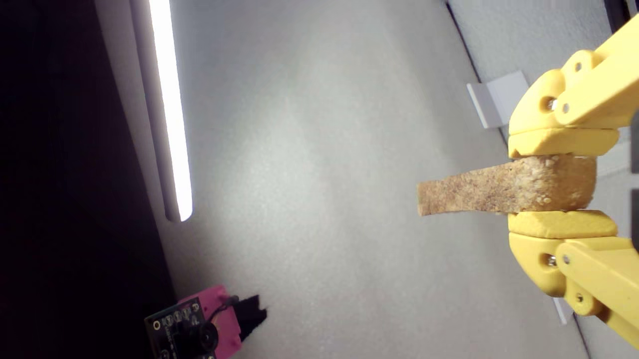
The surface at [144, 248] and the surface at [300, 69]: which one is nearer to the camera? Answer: surface at [144, 248]
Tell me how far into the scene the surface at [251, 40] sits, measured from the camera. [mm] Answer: 489
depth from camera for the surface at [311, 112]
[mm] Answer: 492
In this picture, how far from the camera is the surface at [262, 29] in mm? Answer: 499
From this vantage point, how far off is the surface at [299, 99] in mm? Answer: 491
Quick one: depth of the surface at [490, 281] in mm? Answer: 518
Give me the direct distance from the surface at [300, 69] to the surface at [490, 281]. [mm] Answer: 393
